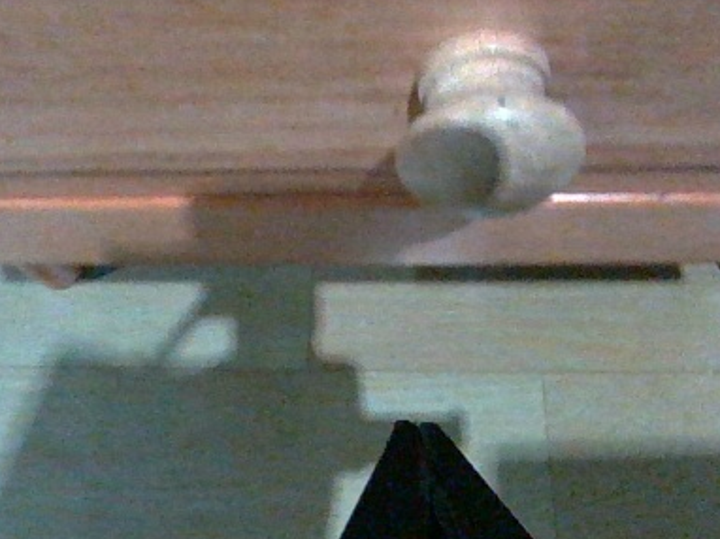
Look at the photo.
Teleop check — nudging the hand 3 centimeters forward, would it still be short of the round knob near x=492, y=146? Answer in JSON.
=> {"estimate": false}
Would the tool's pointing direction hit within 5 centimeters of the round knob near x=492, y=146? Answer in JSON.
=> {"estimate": true}
